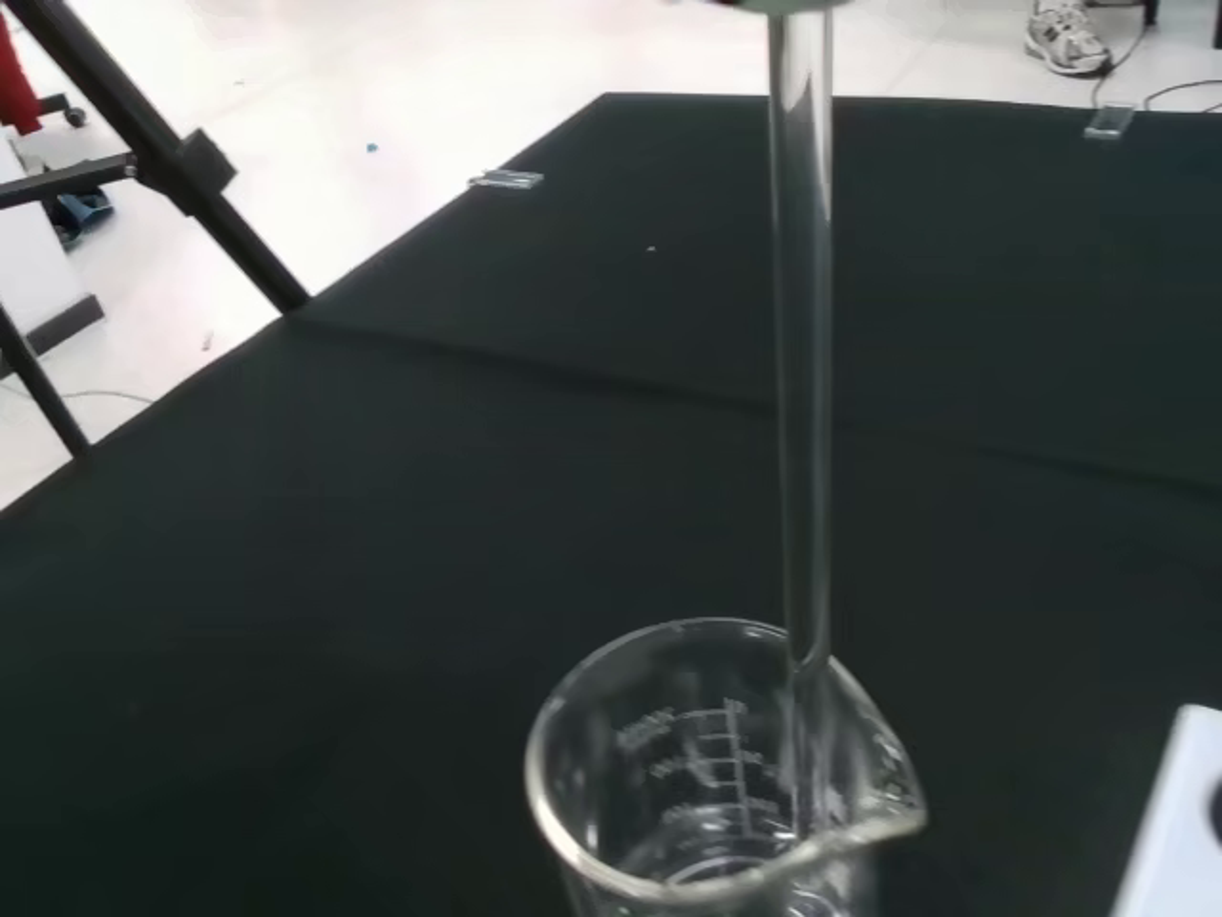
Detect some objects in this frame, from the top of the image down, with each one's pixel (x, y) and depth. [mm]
1. white sneaker: [1060, 33], 2667 mm
2. black tripod: [191, 170], 606 mm
3. clear glass beaker: [659, 774], 267 mm

